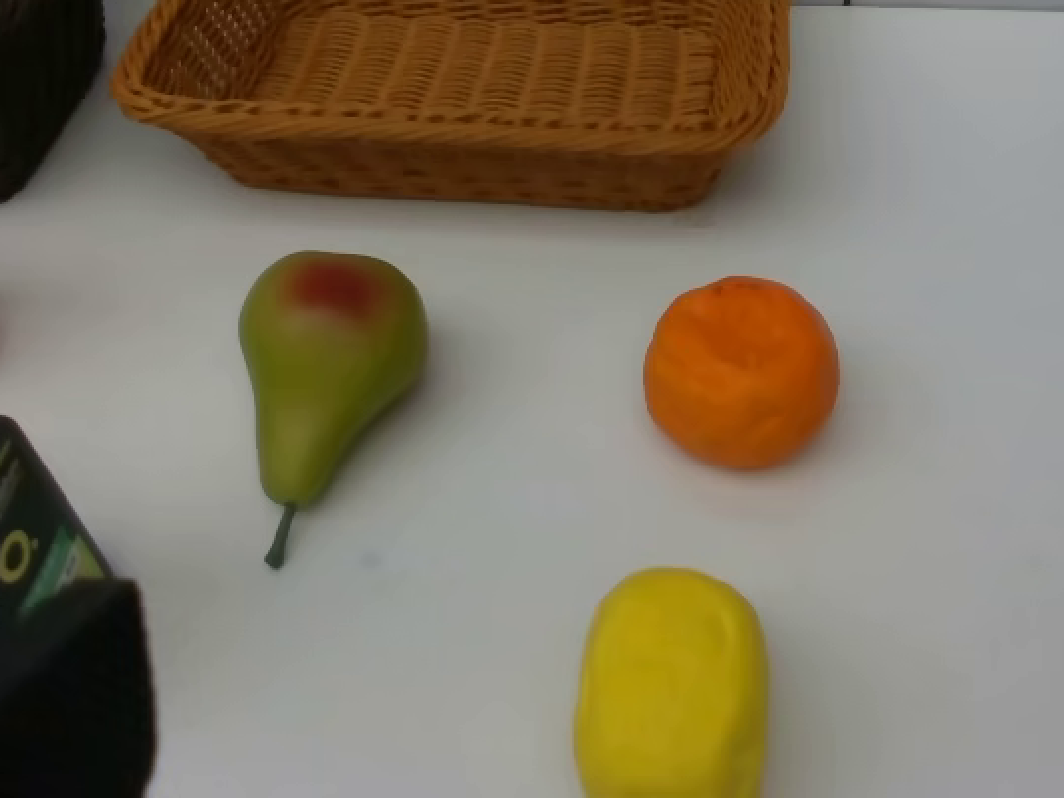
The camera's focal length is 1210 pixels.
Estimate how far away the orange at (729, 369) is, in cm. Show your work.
Actual size ≈ 7.1 cm
Edge pixels: (650, 349), (837, 396)
Size in the image = √((837 − 650)² + (396 − 349)²) = 193 px
Distance from the camera = focal length × actual size ÷ size in the image = 1210 × 7.1 ÷ 193 = 44.5 cm
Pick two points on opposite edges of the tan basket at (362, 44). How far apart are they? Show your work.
Actual size ≈ 29.1 cm
Edge pixels: (132, 42), (787, 58)
Size in the image = √((787 − 132)² + (58 − 42)²) = 655 px
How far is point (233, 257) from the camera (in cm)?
55.1
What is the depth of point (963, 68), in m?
0.628
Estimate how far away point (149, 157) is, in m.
0.598
